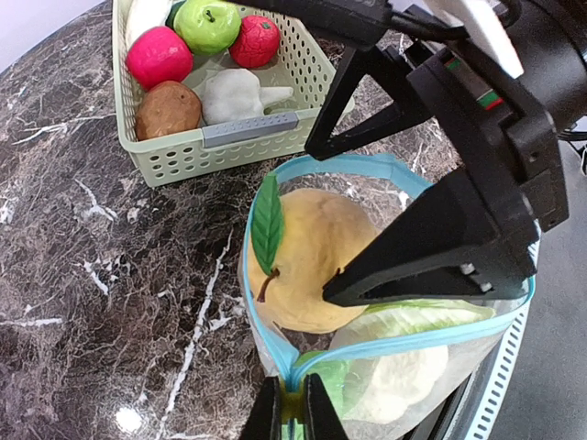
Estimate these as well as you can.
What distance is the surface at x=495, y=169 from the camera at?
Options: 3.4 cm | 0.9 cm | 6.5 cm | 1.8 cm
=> 6.5 cm
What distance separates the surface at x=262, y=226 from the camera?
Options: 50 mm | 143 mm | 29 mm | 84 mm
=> 143 mm
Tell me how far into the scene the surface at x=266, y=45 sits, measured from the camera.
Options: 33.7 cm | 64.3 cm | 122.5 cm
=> 33.7 cm
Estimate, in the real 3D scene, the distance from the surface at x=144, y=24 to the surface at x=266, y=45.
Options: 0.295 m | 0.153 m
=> 0.153 m
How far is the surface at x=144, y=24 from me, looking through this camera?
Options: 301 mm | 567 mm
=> 301 mm
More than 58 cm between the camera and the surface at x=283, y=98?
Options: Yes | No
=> No
